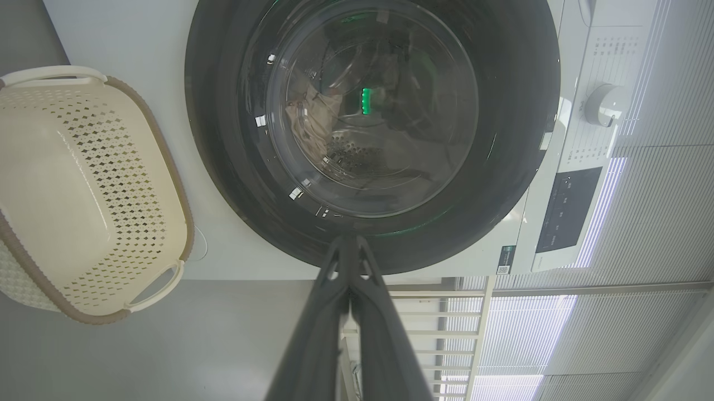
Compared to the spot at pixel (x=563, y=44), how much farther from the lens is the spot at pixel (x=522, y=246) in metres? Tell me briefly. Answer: Just about 0.142 m.
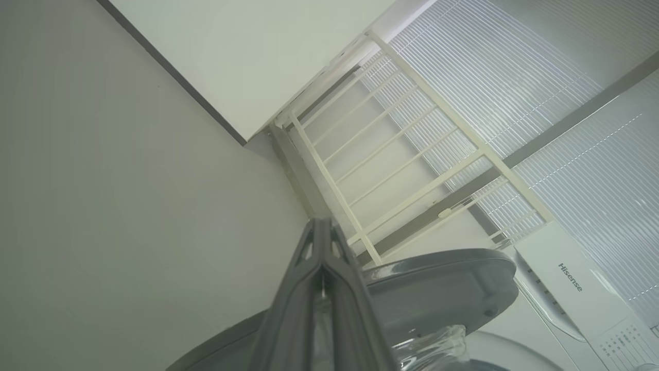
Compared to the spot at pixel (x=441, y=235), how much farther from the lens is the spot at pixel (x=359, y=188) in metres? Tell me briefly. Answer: Just about 0.237 m.
